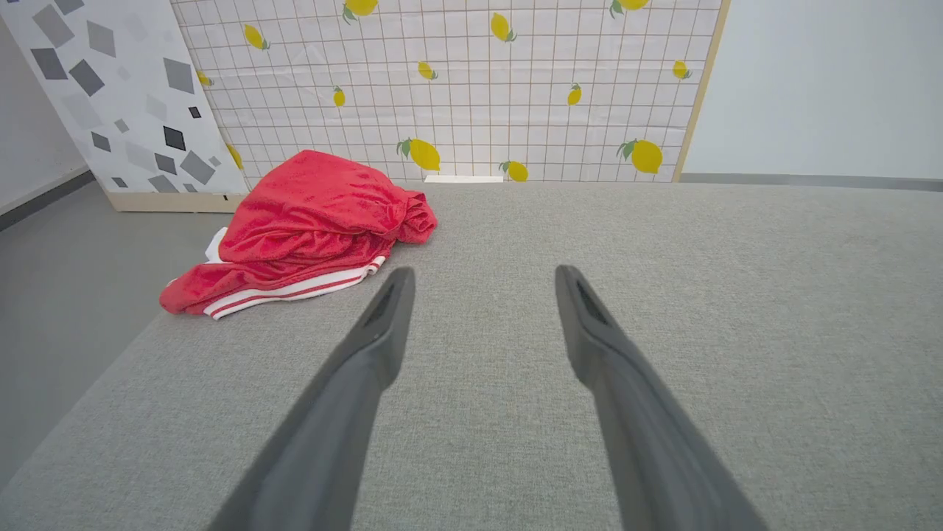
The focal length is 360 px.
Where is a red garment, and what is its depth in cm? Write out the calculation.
Location: (322, 218)
Edges: (255, 187), (319, 294)
Apparent size = sqrt((319 - 255)^2 + (294 - 187)^2) = 125 px
Actual size ≈ 11.2 cm
Depth = focal length * actual size / apparent size = 360 * 11.2 / 125 = 32.3 cm
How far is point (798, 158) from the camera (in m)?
1.072
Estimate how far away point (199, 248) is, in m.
1.025
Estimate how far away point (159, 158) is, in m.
1.059
